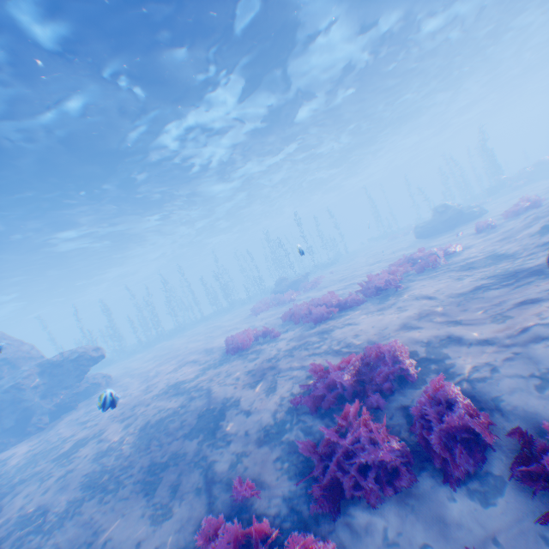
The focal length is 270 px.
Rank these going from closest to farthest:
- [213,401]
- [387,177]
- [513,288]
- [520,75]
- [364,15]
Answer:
[513,288], [213,401], [364,15], [520,75], [387,177]

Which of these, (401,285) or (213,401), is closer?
(213,401)

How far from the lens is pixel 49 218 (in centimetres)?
2045

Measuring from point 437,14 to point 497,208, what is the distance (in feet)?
46.8

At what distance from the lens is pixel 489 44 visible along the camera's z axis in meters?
22.9

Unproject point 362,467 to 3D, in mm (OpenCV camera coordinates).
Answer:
(1396, 3058, 4359)

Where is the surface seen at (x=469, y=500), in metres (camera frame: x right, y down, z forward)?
(2.40, 2.77, 3.37)

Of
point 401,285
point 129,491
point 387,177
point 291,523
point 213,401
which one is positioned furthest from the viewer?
point 387,177

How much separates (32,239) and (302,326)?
24417 millimetres

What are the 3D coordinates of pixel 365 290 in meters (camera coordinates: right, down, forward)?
(3.87, 0.67, 11.62)

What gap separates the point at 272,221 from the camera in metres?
64.9

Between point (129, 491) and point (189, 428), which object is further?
point (189, 428)

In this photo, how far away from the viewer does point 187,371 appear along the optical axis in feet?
40.7

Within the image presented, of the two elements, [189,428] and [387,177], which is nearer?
[189,428]

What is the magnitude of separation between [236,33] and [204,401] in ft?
48.3

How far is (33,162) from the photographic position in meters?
14.3

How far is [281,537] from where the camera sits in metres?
4.03

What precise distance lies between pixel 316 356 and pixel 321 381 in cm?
177

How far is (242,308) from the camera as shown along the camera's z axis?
97.5 ft

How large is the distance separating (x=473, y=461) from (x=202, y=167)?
2396 centimetres

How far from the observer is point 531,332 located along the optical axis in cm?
458

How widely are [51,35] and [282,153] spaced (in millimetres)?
20307

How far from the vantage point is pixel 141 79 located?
12141mm
